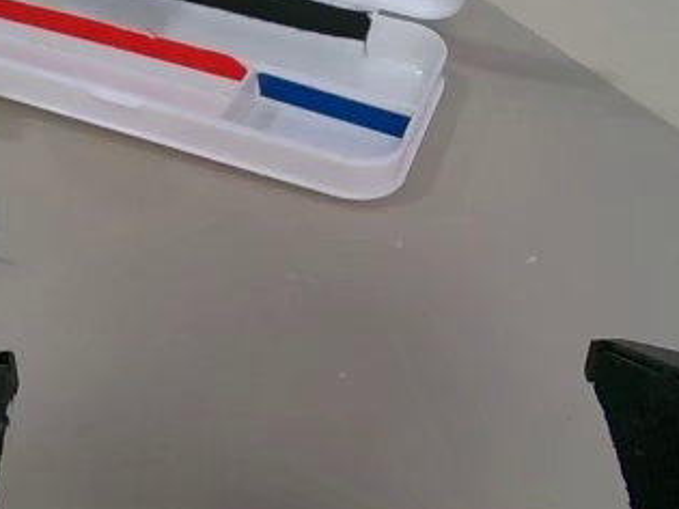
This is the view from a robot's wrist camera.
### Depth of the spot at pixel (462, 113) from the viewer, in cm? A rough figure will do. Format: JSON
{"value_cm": 32}

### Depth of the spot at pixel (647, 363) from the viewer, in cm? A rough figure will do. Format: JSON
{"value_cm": 9}

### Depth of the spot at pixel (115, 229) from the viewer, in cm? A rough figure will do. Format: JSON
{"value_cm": 26}

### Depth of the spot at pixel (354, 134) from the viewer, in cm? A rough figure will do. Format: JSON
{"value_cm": 30}

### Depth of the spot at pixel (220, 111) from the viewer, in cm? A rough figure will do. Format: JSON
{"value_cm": 30}

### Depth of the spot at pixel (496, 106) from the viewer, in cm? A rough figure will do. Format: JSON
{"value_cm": 32}

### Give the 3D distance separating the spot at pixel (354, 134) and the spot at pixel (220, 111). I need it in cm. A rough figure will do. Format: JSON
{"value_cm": 5}

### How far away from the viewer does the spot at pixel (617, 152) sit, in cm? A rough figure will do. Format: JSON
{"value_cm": 31}

